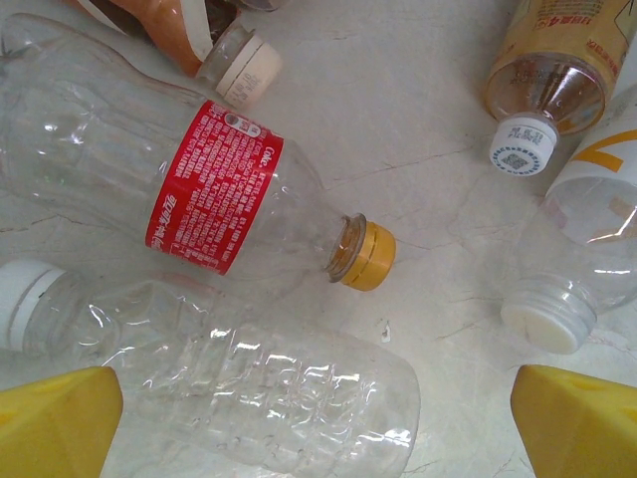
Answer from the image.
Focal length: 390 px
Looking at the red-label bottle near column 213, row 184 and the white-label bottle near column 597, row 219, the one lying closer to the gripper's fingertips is the red-label bottle.
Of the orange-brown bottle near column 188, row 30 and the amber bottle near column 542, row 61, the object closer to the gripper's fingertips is the orange-brown bottle.
